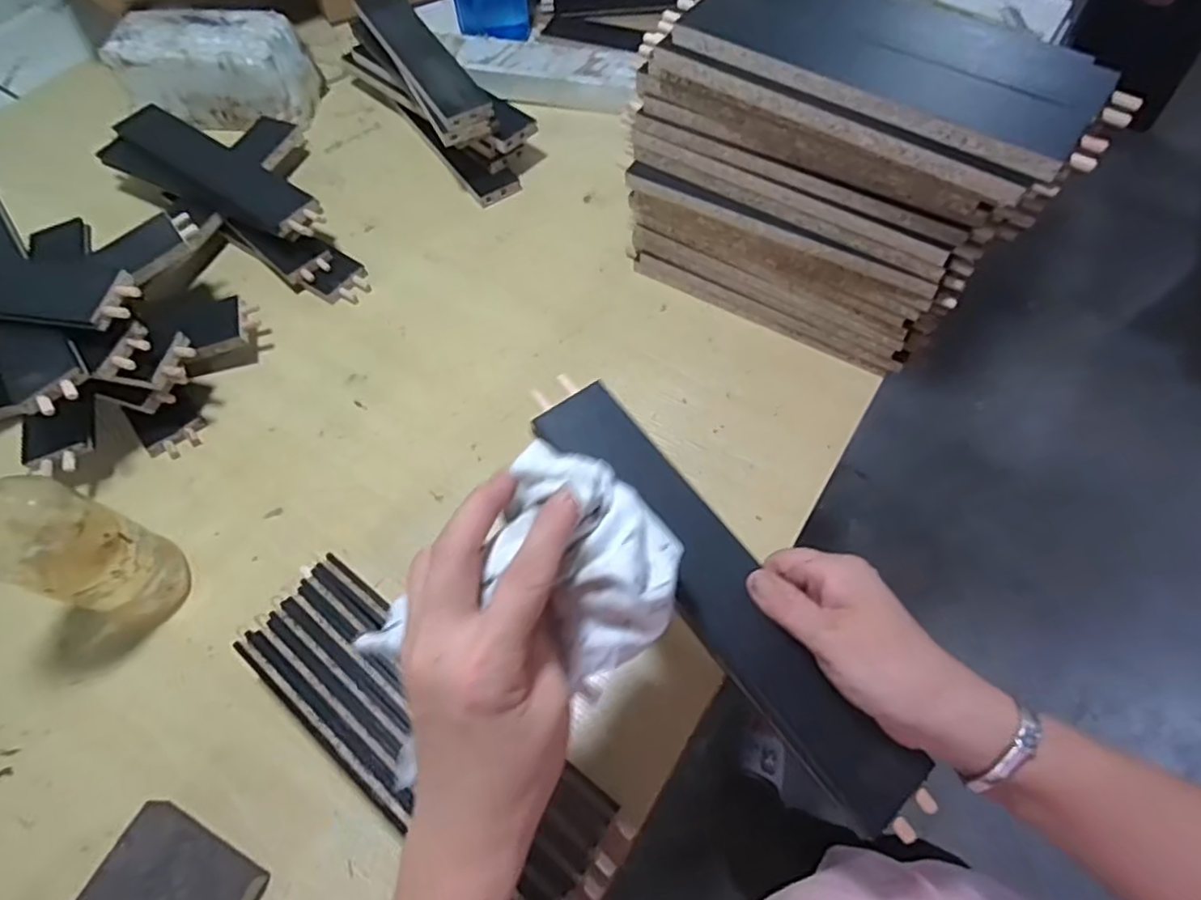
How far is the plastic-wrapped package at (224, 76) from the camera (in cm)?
82.3
